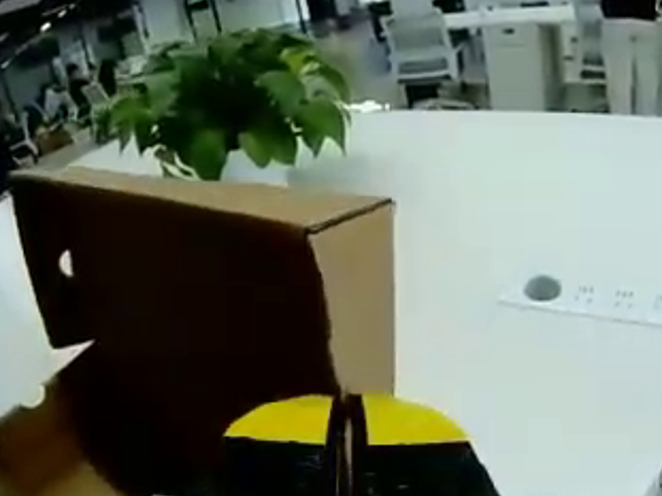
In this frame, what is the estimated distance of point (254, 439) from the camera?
0.087 meters

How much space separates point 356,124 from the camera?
1.057 meters

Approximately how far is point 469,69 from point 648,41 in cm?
142.9

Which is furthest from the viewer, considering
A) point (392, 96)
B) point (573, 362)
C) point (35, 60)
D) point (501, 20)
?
point (35, 60)

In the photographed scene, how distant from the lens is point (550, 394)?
0.318 metres

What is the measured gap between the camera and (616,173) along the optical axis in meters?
0.576

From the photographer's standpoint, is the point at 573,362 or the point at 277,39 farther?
the point at 277,39

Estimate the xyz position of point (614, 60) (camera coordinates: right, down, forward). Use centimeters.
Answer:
(162.5, -101.5, 204.0)

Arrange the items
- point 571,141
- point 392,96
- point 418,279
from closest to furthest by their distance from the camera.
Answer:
1. point 418,279
2. point 571,141
3. point 392,96

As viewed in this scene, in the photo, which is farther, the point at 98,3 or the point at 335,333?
the point at 98,3

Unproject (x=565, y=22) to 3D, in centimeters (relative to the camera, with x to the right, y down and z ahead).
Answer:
(156.0, -144.6, 241.4)

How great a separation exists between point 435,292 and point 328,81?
0.360m

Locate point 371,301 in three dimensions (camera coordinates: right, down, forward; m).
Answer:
(0.011, 0.015, 0.127)

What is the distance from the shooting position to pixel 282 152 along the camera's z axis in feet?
2.003

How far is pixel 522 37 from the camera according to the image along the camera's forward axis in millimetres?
2507

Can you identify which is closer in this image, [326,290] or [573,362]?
[326,290]

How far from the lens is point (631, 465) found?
0.239 metres

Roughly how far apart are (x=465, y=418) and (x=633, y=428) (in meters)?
0.134

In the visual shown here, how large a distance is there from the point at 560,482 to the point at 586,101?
2.970m

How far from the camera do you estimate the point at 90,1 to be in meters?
4.590

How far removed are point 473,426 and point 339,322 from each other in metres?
0.254

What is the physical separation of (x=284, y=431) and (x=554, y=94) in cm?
327.7

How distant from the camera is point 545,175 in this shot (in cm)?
62.7
